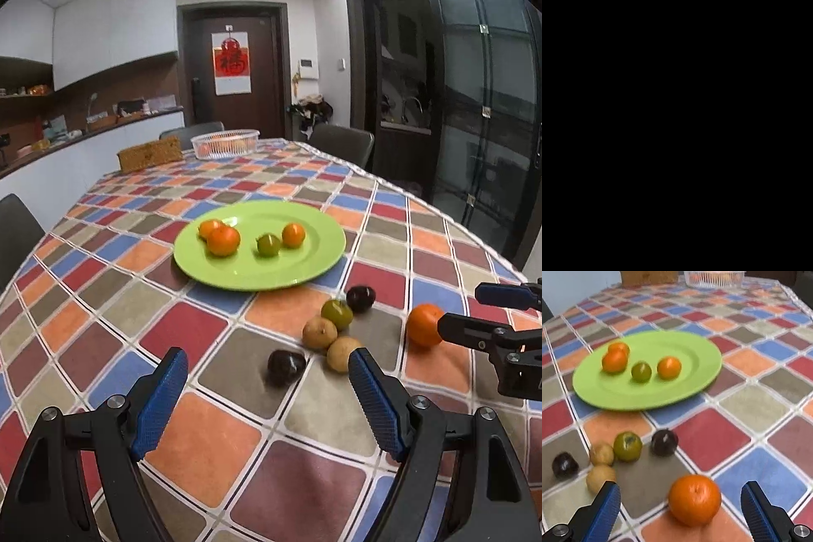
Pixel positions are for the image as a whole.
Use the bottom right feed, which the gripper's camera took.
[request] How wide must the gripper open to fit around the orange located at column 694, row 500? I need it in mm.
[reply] 40
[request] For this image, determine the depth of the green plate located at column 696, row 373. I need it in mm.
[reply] 300
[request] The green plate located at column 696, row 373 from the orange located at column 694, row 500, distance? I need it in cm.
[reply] 19
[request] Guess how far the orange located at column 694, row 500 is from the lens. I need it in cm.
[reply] 16
